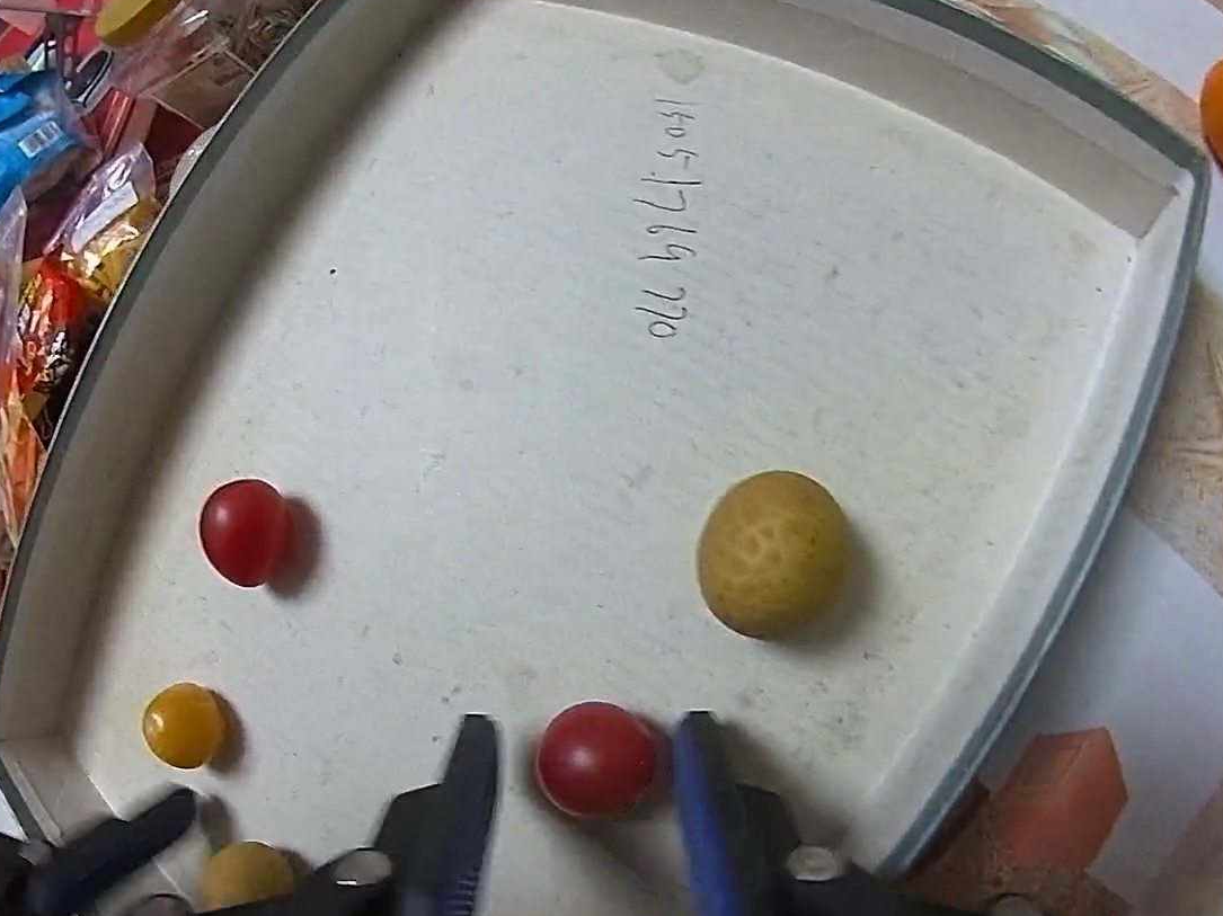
1. Which side of the image would the red cherry tomato near x=593, y=758 move toward on its way to the tray near x=1152, y=380, the left or the right?
a: left
b: right
b
2. Which direction in the image, down or up, should the red cherry tomato near x=593, y=758 be moved toward the tray near x=1152, y=380?
a: down
b: up
b
3. Would a finger opening of 1 cm be wide enough for the red cherry tomato near x=593, y=758?
a: No
b: Yes
a
